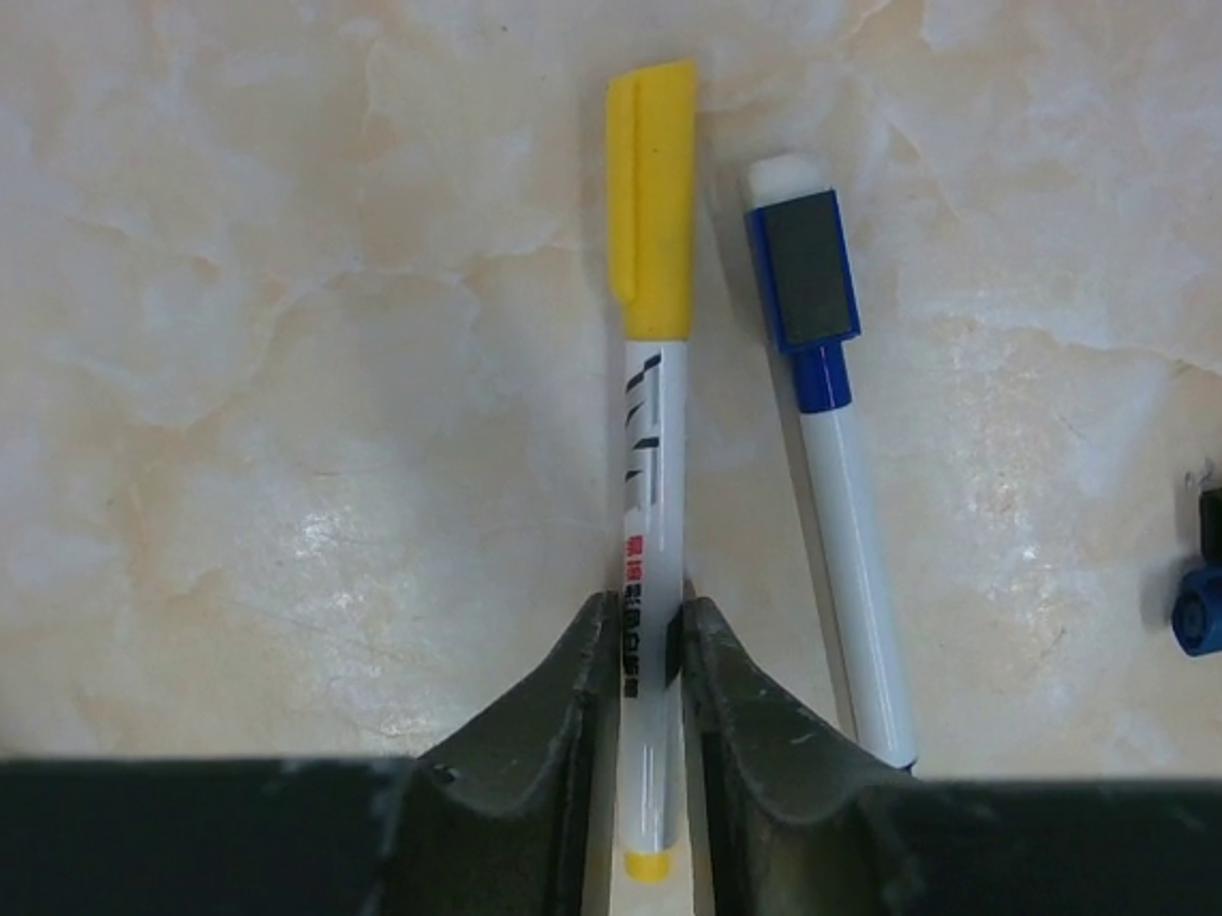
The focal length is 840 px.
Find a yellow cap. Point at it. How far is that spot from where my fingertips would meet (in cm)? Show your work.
Where the fingertips would meet: pixel (654, 621), depth ≈ 14.9 cm
Yellow cap: pixel (649, 116), depth ≈ 12.4 cm
Ahead = object depth - fingertip depth = 12.4 - 14.9 = -2.5 cm
Right of the fingertips ≈ -0.1 cm
Down from the fingertips ≈ -7.8 cm
Straight-line distance = √(ahead² + right² + down²) = √((-2.5)² + (-0.1)² + (-7.8)²) = 8.2 cm
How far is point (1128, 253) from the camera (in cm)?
13.7
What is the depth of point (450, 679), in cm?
15.7
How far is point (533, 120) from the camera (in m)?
0.133
